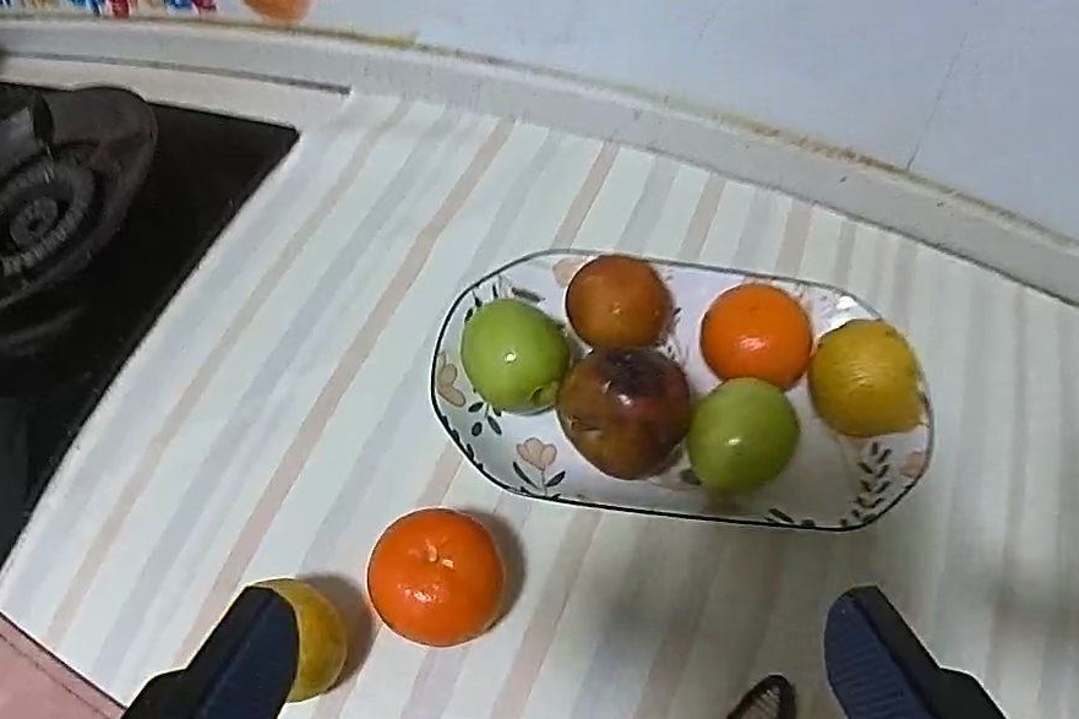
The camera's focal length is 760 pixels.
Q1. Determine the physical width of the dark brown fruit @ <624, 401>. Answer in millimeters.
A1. ~63mm

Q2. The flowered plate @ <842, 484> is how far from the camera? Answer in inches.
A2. ~15.3in

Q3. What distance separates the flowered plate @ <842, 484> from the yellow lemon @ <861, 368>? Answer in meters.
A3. ~0.067m

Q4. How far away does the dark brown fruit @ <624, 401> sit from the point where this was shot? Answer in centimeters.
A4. ~34.7cm

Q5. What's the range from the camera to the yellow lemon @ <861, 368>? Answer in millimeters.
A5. ~364mm

